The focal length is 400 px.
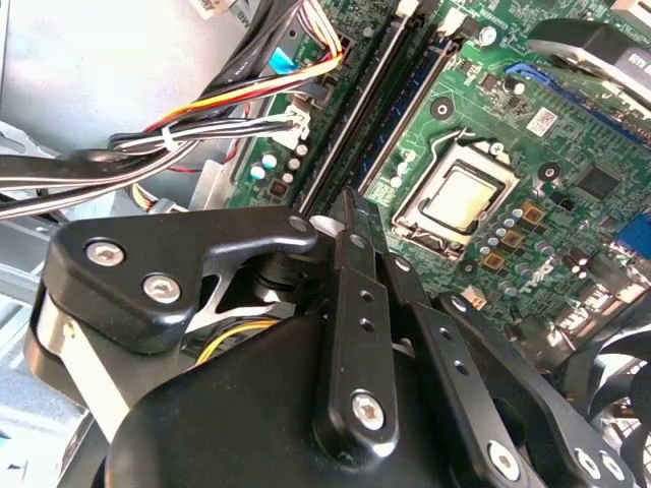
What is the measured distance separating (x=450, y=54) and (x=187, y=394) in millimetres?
187

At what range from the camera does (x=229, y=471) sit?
54 millimetres

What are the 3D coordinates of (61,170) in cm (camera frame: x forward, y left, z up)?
(14.7, 9.7, 2.6)

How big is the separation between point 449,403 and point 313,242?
5.8 centimetres

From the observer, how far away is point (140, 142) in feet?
0.534

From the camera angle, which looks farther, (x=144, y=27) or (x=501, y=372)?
(x=144, y=27)

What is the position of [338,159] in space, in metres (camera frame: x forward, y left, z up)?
(0.216, -0.007, 0.044)

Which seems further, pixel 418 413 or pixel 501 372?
pixel 501 372

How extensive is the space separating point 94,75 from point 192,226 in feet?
0.604

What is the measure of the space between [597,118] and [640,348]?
12.2 centimetres

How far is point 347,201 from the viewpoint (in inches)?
6.07

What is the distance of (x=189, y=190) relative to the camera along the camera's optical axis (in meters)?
0.251

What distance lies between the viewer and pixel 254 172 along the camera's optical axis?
224mm

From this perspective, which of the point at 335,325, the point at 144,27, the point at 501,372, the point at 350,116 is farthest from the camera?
the point at 144,27

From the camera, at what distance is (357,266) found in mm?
112

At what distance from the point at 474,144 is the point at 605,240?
114mm

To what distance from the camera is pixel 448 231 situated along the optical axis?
0.800 ft

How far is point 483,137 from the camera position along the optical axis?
221 millimetres

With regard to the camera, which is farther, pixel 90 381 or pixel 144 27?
pixel 144 27

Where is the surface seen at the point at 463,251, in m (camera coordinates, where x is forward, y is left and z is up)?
(0.254, -0.088, -0.007)

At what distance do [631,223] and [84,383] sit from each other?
0.952 ft

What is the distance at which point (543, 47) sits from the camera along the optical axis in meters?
0.159

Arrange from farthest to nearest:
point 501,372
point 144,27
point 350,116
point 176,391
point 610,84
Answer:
point 144,27, point 350,116, point 610,84, point 501,372, point 176,391
